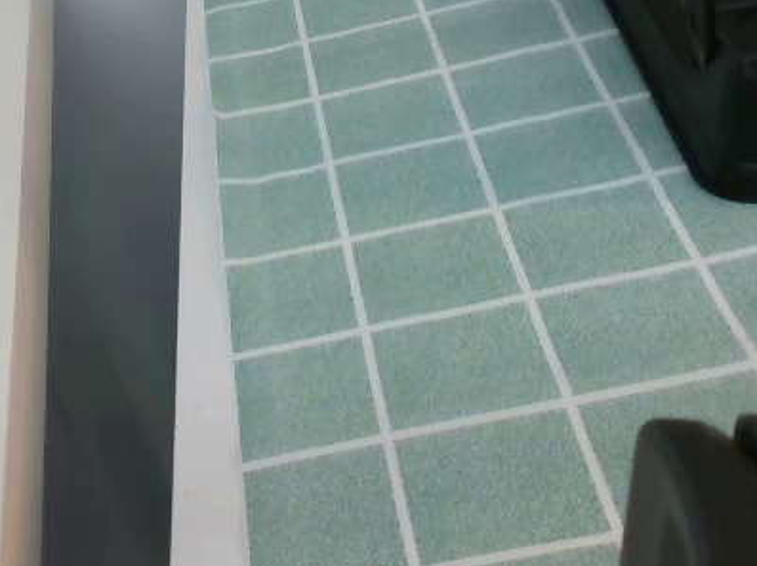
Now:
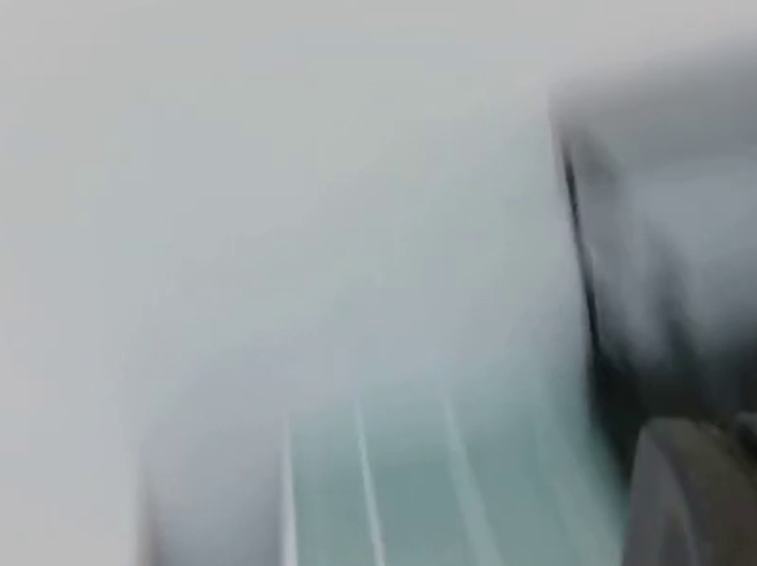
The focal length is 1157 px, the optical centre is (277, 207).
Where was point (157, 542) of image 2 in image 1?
[66, 21]
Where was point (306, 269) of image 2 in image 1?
out of view
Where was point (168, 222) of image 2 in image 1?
out of view
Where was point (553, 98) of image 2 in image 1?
out of view
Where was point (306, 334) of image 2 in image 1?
out of view
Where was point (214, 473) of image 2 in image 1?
out of view
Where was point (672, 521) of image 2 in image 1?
on the gripper
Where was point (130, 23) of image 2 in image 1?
out of view
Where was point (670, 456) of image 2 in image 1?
on the gripper
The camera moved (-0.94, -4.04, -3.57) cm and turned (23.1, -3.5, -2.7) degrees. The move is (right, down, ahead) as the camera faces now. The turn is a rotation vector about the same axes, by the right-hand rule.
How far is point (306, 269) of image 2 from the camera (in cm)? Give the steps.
Same point in image 1: out of view, so can't triangulate
Depth by eye: about 63.9 cm
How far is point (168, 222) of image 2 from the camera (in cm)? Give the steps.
Same point in image 1: out of view, so can't triangulate
Depth by eye: about 62.6 cm
